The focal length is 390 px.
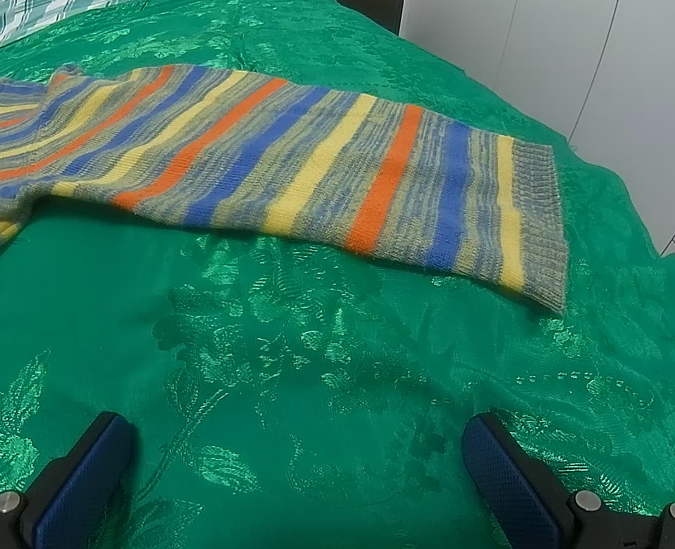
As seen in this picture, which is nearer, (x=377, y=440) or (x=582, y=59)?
(x=377, y=440)

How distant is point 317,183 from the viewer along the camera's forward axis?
14.3 centimetres

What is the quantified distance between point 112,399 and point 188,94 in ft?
0.571

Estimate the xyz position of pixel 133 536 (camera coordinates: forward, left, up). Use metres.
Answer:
(0.066, 0.046, -0.061)

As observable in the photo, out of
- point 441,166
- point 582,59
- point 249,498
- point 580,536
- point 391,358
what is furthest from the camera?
point 582,59

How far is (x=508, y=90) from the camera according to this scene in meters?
1.004

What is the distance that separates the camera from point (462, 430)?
0.097 metres

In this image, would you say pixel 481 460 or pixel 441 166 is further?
pixel 441 166

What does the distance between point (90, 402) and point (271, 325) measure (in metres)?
0.057

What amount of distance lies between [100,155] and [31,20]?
3.715 ft

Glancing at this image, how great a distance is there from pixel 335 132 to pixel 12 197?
151 mm

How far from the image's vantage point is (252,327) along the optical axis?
107mm

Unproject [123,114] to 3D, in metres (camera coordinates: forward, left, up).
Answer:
(0.179, 0.115, 0.091)

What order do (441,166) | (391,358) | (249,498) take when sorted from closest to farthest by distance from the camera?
(249,498), (391,358), (441,166)

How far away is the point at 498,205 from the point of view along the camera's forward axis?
0.504 ft

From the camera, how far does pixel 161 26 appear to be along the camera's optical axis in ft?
1.250

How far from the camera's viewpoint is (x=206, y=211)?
5.03 inches

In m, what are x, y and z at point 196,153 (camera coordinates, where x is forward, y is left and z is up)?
(0.151, 0.058, 0.052)

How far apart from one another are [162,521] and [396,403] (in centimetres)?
6.7

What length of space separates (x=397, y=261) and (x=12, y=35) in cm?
120.7

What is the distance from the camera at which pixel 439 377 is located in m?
0.106

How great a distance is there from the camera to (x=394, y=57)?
31.2 cm

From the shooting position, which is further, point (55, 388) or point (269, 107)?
point (269, 107)
